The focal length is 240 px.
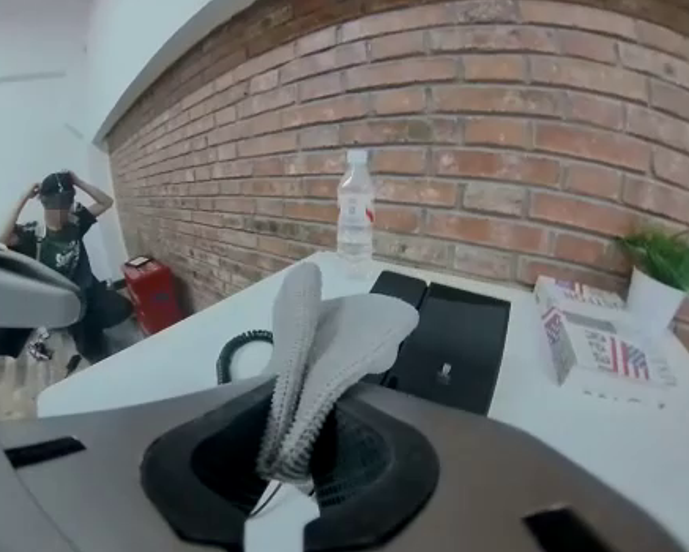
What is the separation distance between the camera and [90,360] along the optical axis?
91.4 cm

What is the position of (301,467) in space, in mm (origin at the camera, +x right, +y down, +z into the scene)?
(-12, 68, 72)

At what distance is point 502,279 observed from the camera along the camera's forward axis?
0.442 meters

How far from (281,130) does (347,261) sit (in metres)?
0.400

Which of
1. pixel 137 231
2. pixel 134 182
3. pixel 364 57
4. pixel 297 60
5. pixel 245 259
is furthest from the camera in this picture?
pixel 137 231

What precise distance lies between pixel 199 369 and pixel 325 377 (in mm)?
216

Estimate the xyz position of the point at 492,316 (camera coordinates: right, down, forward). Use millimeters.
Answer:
(119, 33, 182)

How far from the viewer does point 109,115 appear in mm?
815

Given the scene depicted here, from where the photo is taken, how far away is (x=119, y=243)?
64.91 inches

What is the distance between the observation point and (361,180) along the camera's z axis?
376mm

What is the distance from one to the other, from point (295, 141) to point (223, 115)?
1.072 feet

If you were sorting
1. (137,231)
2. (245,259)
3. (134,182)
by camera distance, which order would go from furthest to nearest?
1. (137,231)
2. (134,182)
3. (245,259)

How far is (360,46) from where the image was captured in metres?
0.381

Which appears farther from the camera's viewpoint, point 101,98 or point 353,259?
point 101,98

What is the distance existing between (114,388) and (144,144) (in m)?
1.425

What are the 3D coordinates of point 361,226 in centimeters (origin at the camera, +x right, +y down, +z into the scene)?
(3.0, -8.3, 39.9)

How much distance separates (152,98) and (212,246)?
87.0 cm

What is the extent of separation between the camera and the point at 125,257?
5.667 feet

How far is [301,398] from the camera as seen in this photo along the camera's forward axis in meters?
0.081

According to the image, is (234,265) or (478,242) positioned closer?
(478,242)

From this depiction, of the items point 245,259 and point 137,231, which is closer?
point 245,259

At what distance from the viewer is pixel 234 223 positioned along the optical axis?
2.448 ft

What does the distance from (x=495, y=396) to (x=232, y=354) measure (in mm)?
288
